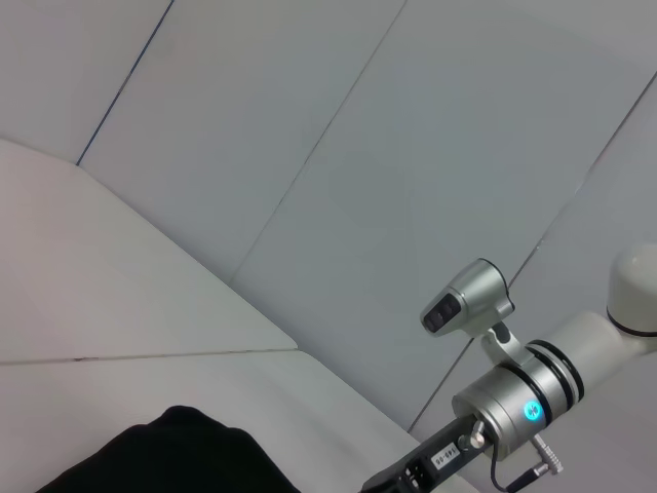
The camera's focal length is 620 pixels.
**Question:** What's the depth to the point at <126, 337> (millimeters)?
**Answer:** 620 mm

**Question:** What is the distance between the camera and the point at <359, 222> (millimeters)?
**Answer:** 935 mm

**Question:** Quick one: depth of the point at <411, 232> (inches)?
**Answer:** 35.6 in

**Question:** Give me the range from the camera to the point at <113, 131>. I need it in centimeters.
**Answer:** 111.1 cm

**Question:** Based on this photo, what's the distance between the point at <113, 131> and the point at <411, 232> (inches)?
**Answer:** 22.4 in

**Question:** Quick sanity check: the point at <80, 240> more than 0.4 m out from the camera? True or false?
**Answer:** true

